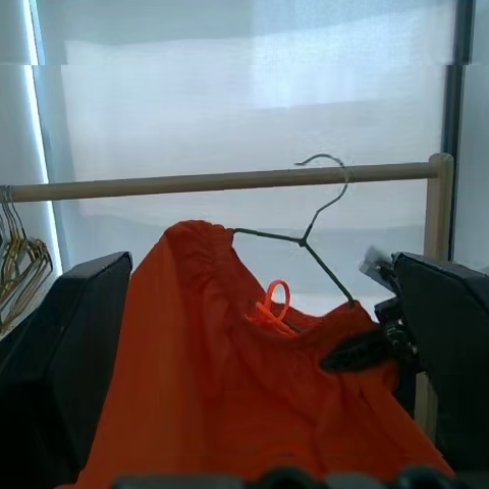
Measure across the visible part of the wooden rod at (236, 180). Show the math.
Physical size ~ 64.8 cm
Opposite edges: (12, 194), (438, 169)
Size in the image = sqrt((438 - 12)**2 + (194 - 169)**2) = 427 px
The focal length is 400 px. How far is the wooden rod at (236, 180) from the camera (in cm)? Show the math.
Distance from the camera = focal length * physical size / size in the image = 400 * 64.8 / 427 = 60.7 cm
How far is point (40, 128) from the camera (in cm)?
94.6
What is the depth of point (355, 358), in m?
0.353
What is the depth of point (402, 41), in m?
0.858
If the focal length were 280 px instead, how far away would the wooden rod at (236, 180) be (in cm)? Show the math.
Distance from the camera = focal length * physical size / size in the image = 280 * 64.8 / 427 = 42.5 cm
